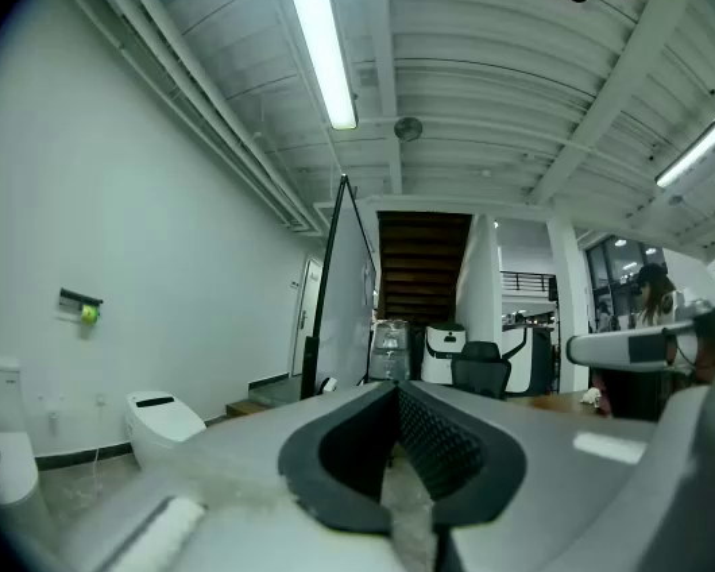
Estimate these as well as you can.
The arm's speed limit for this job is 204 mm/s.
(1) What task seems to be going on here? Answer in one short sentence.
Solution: A robot seems to be working in a room with toilets along the wall, though its gripper isn't clearly holding anything.
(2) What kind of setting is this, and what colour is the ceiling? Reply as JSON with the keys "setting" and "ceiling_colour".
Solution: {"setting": "indoor workspace", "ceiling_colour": "white"}
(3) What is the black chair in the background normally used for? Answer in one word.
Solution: Sitting
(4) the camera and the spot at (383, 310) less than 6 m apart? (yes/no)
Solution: Yes
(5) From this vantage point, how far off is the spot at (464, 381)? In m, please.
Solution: About 1.52 m
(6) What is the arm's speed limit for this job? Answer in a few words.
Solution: 204 mm/s
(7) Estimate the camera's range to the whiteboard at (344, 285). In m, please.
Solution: About 0.82 m
